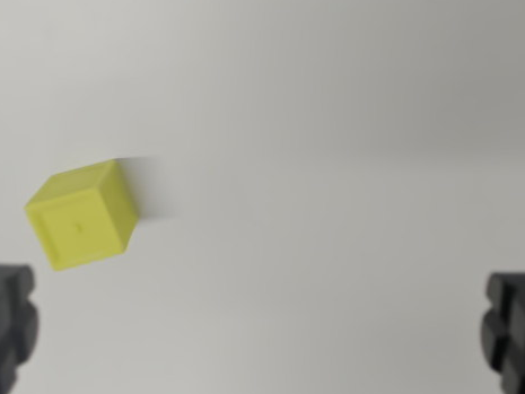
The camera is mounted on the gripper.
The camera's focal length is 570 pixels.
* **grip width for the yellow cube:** 7.4 cm.
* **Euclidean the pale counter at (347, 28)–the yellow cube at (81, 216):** 23.2 cm.
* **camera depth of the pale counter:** 41.5 cm.
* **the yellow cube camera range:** 40.5 cm.
